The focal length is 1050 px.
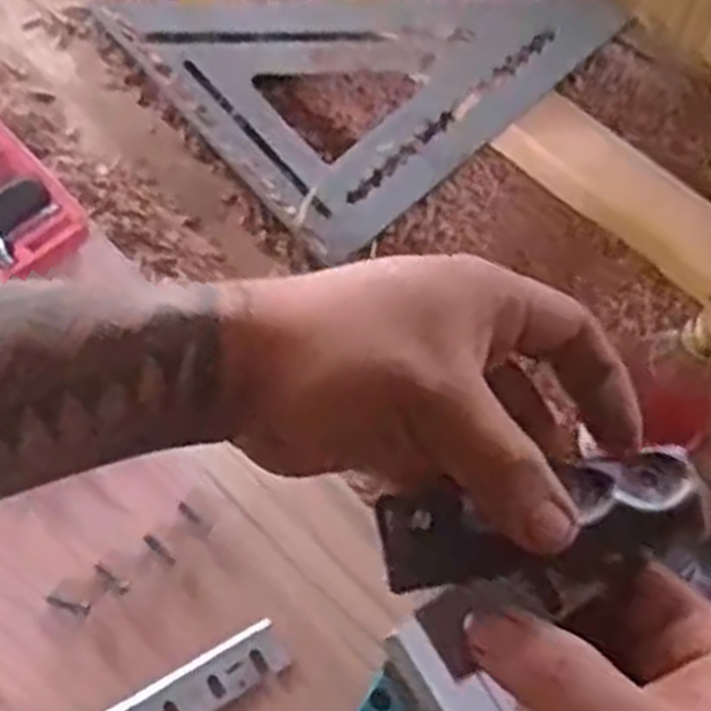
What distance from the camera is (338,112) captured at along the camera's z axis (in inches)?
32.18

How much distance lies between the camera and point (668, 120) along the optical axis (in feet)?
2.713

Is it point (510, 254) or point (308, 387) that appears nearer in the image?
point (308, 387)

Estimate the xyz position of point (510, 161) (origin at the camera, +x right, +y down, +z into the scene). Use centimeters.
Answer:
(11.7, -14.6, 81.2)

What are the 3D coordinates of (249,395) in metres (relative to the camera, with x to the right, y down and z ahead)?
(-0.034, 0.013, 0.336)

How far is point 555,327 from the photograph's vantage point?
37.3 cm

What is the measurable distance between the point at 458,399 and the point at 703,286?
1.536 ft

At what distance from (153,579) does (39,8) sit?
1.726 ft

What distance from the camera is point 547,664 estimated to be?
1.041 ft

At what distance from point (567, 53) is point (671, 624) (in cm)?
54.3

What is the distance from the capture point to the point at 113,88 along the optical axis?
33.11 inches

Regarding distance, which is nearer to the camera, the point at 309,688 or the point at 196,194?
the point at 309,688

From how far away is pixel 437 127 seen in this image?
788 mm

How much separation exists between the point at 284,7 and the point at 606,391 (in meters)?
0.565

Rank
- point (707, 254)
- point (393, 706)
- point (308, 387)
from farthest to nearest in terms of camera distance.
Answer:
point (707, 254) > point (393, 706) > point (308, 387)

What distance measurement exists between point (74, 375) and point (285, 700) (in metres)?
0.299

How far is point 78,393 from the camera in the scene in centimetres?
32.6

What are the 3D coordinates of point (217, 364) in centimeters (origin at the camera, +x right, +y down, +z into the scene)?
(-4.4, 0.3, 33.1)

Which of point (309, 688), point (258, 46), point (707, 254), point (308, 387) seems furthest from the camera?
point (258, 46)

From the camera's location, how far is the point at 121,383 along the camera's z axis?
12.93 inches

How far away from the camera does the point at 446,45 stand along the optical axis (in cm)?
80.5

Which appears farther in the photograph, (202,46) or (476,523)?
(202,46)

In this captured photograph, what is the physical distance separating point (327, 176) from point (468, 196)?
0.109 metres
